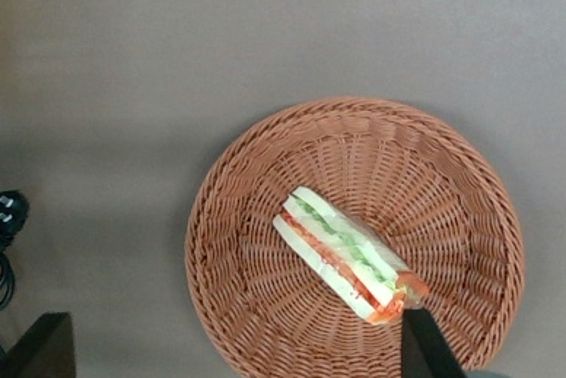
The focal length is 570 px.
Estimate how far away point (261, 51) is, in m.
0.53
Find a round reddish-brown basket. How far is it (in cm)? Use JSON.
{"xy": [277, 329], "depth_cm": 55.3}
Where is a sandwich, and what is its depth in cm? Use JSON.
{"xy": [349, 272], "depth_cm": 44.0}
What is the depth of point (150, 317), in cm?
57.8
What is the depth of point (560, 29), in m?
0.50
